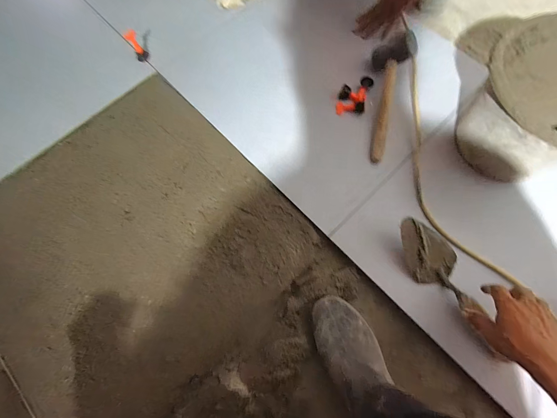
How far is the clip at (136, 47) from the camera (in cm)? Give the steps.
Opposite edges: (127, 30), (147, 61)
Physical span ≈ 9.2 cm
Span in the image = √((147 - 127)² + (61 - 30)²) = 37 px
Focal length ≈ 270 px
Depth = focal length · physical span / span in the image = 270 · 9.2 / 37 = 67.1 cm
